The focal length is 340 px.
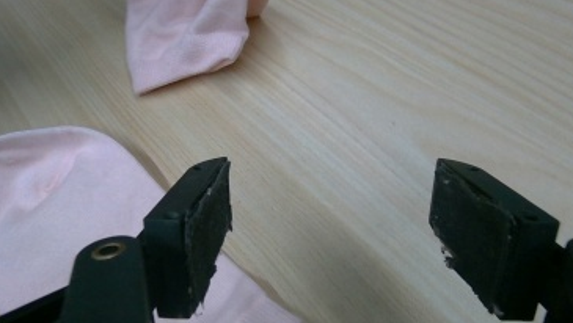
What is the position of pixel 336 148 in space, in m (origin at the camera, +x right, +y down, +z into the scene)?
(0.024, -0.006, 0.162)

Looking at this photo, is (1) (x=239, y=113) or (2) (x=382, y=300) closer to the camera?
(2) (x=382, y=300)

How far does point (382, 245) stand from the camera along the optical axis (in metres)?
0.140

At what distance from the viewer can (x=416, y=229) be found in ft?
0.461

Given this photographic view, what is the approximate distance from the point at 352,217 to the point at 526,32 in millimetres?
140

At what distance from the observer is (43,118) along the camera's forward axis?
0.646ft

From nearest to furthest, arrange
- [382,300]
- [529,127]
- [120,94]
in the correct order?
[382,300] → [529,127] → [120,94]

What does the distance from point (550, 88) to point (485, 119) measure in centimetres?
3.8

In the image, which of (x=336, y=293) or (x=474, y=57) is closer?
(x=336, y=293)

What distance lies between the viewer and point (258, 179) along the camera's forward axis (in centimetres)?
16.1

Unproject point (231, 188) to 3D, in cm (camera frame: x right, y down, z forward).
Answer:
(-2.5, 1.3, 16.1)

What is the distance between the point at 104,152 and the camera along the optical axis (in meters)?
0.173

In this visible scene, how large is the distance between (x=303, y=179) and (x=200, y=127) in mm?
62

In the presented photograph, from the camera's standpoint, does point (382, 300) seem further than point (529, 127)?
No

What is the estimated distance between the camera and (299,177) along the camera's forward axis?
15.8 centimetres

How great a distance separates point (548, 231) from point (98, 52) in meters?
0.239

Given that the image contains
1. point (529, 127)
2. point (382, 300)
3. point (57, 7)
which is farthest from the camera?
point (57, 7)

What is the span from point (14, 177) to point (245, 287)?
0.137m

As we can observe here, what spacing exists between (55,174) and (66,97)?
0.050 metres

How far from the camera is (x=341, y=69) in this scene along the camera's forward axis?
0.182 meters

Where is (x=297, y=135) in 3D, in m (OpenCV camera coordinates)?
(0.006, -0.013, 0.168)

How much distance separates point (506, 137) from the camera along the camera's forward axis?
0.499 ft

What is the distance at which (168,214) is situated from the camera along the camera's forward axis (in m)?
0.070
